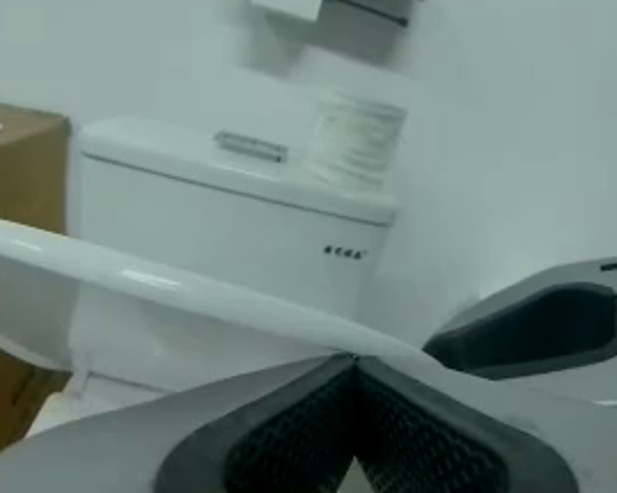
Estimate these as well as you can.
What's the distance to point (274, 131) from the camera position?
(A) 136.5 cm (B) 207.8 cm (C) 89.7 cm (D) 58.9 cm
(D) 58.9 cm
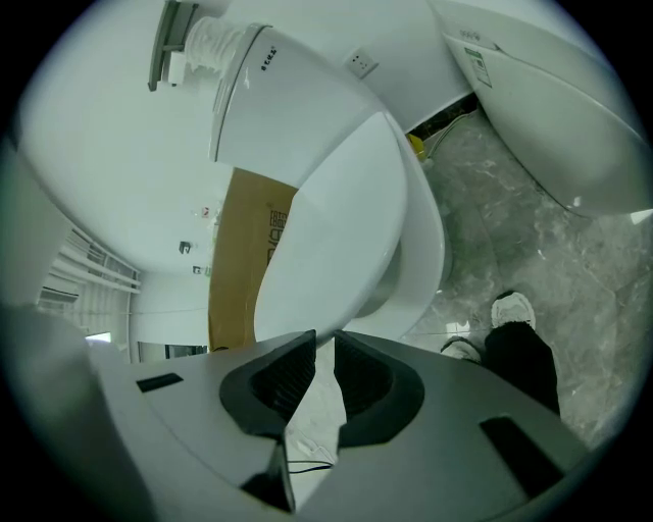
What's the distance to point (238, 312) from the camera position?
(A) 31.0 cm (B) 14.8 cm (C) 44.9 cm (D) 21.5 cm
(C) 44.9 cm
